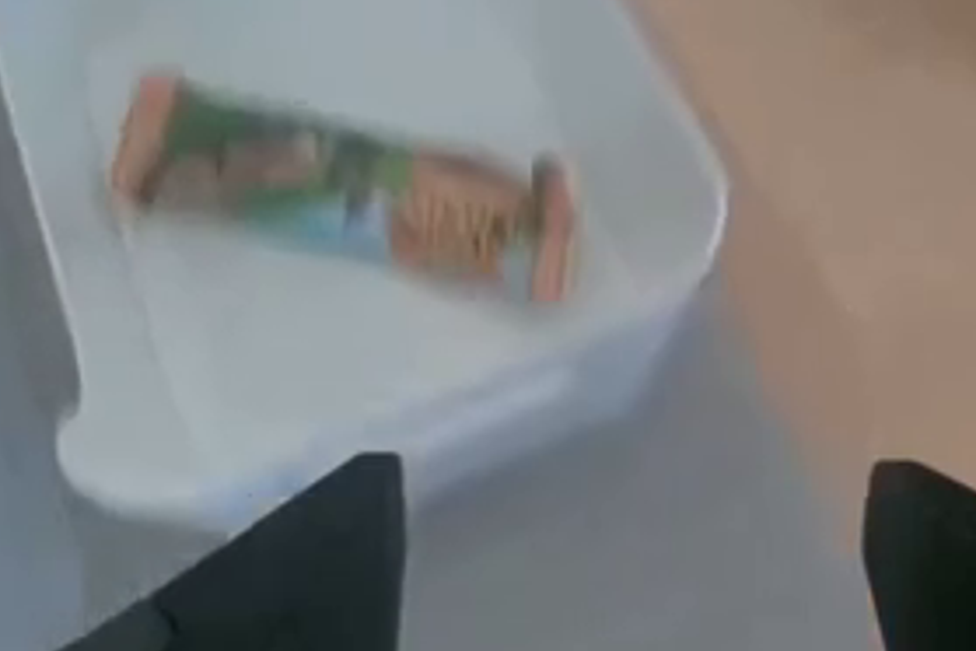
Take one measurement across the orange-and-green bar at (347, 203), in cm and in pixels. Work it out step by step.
Physical span ≈ 3.4 cm
Opposite edges: (337, 253), (364, 130)
Span in pixels = √((364 - 337)² + (253 - 130)²) = 126 px
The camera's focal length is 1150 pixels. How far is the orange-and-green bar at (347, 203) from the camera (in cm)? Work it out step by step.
Depth = focal length · physical span / span in pixels = 1150 · 3.4 / 126 = 31.0 cm
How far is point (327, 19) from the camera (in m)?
0.340
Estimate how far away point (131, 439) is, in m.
0.242
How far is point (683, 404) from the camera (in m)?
0.287
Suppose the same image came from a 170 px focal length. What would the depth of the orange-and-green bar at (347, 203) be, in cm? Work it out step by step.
Depth = focal length · physical span / span in pixels = 170 · 3.4 / 126 = 4.6 cm
